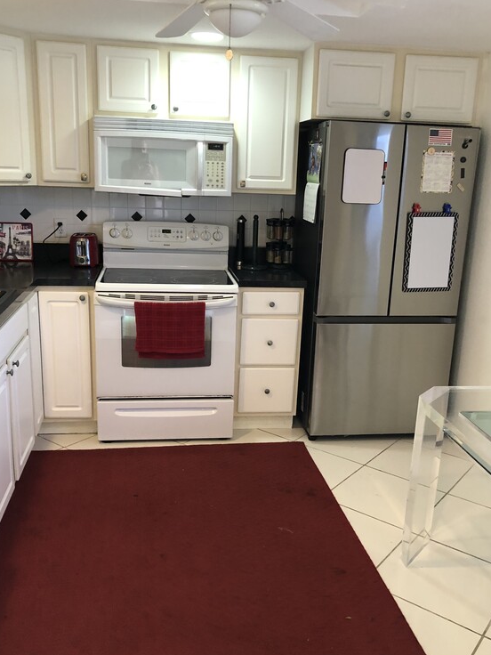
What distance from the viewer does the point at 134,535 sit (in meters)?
2.65

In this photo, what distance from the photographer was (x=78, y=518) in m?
2.76

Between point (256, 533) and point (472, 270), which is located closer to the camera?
point (256, 533)

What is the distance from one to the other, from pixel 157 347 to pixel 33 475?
878 mm

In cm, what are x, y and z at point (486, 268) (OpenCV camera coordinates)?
(128, -31, 334)

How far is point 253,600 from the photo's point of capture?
228 centimetres

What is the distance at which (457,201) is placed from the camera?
11.0 feet

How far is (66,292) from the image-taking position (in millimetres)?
3334

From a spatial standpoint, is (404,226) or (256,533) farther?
(404,226)

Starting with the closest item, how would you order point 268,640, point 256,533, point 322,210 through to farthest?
point 268,640, point 256,533, point 322,210

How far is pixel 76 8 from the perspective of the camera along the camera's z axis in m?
2.80

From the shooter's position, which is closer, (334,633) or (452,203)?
(334,633)

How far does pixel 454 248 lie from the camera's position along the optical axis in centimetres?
342

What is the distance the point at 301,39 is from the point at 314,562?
249 cm

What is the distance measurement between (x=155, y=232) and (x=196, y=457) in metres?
1.33

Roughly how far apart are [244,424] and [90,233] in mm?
1462

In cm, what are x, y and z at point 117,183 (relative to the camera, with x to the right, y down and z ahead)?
(-69, -77, 344)

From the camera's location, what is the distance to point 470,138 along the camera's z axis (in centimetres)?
329

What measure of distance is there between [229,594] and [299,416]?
5.72 feet

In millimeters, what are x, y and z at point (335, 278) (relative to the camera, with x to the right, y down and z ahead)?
(483, -263, 3380)

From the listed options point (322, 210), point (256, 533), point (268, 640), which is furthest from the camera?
point (322, 210)

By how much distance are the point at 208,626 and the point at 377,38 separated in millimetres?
2754

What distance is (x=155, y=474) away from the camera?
10.4 ft
